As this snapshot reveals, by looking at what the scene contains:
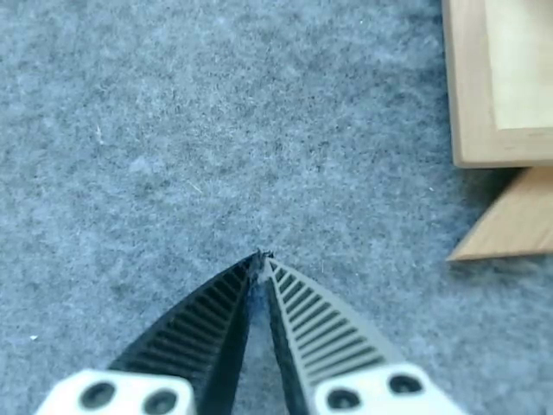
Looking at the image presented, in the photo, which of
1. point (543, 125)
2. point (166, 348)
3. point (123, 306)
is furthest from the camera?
point (123, 306)

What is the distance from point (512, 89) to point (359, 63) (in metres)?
0.047

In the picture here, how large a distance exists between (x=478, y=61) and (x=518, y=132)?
0.93 inches

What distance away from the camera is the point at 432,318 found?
4.89 inches

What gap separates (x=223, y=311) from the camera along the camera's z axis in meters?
0.100

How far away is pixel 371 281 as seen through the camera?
5.02 inches

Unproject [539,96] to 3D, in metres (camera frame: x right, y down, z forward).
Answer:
(0.078, -0.033, 0.116)

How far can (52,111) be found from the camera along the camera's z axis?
14.6 centimetres

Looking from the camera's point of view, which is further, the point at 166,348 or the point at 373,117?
the point at 373,117

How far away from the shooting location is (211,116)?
138 millimetres

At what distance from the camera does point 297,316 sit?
97 millimetres

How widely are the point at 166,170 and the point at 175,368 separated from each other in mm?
77

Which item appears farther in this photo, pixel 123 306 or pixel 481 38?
pixel 123 306

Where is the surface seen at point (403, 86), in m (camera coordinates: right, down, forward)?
(0.042, -0.040, 0.130)

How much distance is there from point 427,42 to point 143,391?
129 millimetres

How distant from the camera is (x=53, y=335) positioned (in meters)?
0.141

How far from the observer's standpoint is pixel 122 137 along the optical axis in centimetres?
14.2

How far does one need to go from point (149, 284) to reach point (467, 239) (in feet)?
0.348

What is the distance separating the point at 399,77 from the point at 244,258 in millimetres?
80

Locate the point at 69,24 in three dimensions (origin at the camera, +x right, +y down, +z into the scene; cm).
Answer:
(-7.8, -6.9, 14.8)

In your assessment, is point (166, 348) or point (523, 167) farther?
point (523, 167)

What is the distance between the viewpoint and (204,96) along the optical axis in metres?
0.139

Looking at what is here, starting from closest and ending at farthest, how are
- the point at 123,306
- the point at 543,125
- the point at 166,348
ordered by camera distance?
1. the point at 166,348
2. the point at 543,125
3. the point at 123,306
